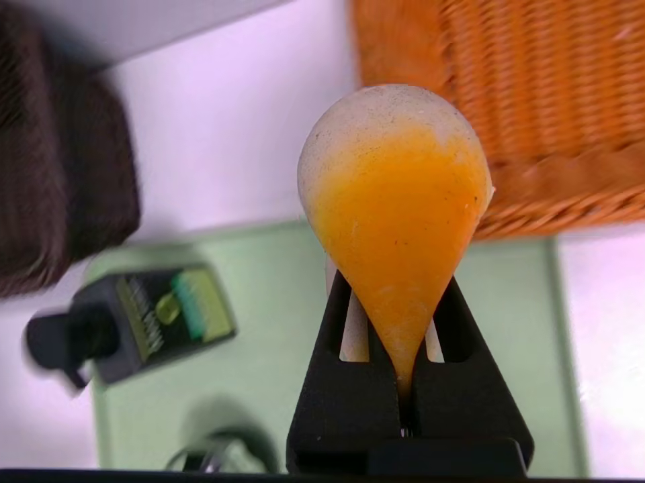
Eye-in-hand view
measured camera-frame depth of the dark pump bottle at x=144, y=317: 26.0 centimetres
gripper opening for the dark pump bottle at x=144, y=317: 5.8 centimetres
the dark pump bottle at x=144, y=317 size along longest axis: 12.4 centimetres
